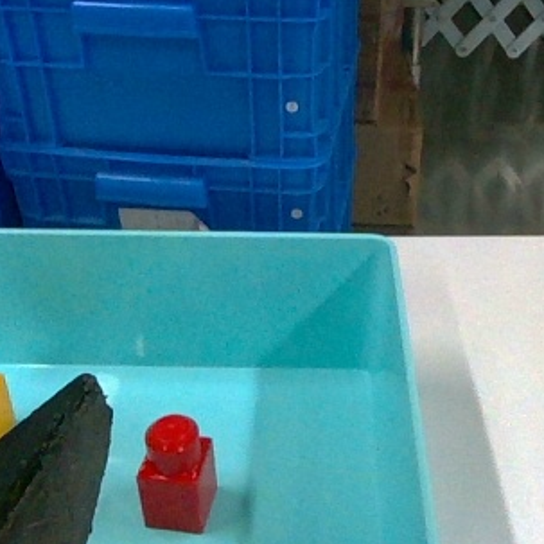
Find which of the red block and the blue box @ (272, 338) lies farther from the camera.
Answer:
The blue box
Tell me the width of the red block in the real world. Report lengths in centimetres.
Answer:
About 3.8 centimeters
